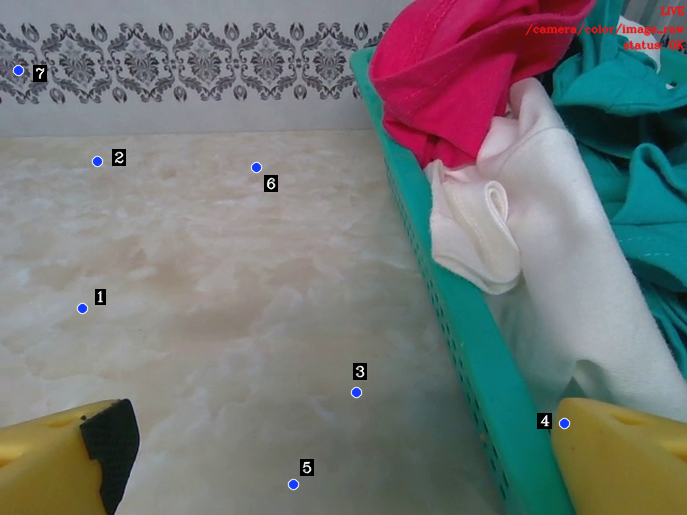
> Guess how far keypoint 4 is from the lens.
3.6 in
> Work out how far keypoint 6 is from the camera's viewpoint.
15.5 in
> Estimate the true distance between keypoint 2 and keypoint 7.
4.4 in
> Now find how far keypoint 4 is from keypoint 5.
5.4 in
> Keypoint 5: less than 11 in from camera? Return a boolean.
true
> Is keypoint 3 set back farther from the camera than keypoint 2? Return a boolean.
false
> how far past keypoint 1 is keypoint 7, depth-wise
5.1 in
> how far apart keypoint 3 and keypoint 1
7.1 in
